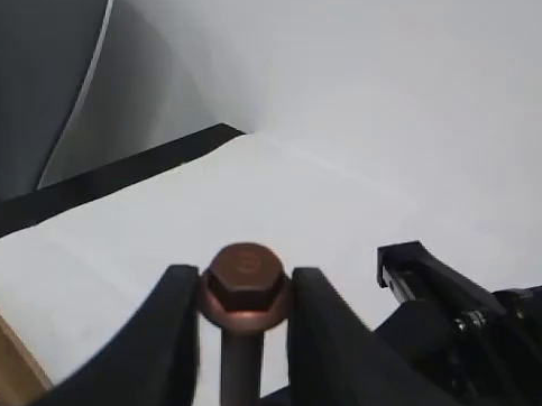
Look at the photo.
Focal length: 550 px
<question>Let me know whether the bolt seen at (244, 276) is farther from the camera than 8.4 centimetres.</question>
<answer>Yes.</answer>
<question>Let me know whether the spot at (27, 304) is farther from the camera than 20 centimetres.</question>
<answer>Yes.</answer>
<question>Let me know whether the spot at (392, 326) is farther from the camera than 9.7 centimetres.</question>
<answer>Yes.</answer>
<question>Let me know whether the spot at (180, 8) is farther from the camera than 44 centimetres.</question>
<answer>Yes.</answer>
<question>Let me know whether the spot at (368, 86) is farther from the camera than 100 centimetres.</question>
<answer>No.</answer>
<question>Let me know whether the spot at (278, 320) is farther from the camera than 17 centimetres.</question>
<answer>No.</answer>
